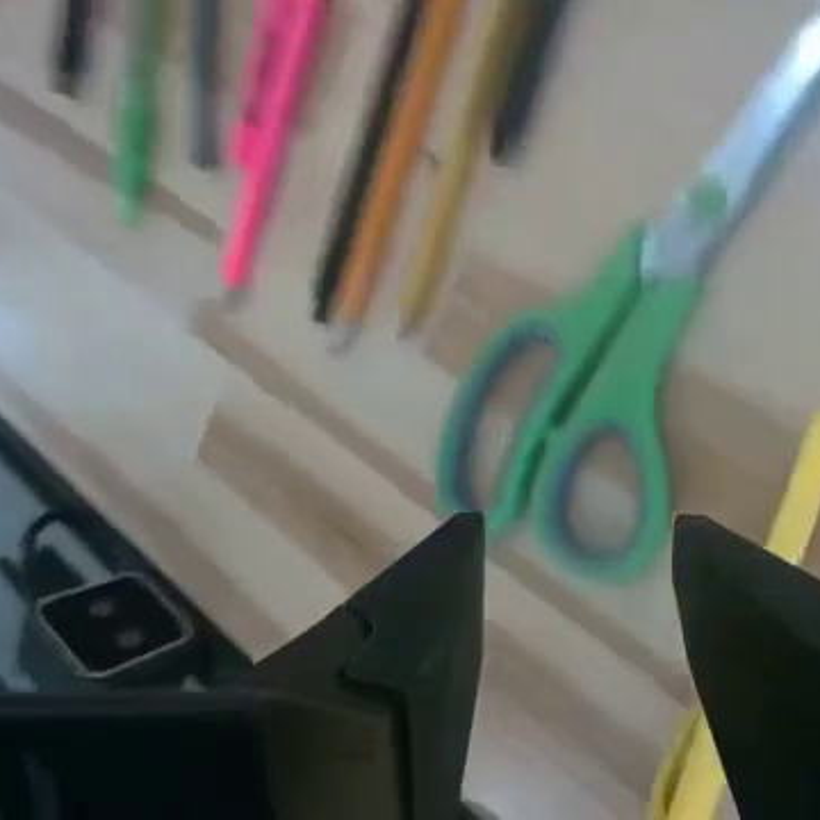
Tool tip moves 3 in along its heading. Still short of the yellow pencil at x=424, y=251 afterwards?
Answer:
Yes
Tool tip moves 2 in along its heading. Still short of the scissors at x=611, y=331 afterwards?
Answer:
Yes
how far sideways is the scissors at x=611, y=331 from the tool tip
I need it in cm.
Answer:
1.7 cm right, more or less.
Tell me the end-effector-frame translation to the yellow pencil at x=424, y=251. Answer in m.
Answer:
Move the gripper 0.039 m left, 0.021 m up and 0.146 m forward.
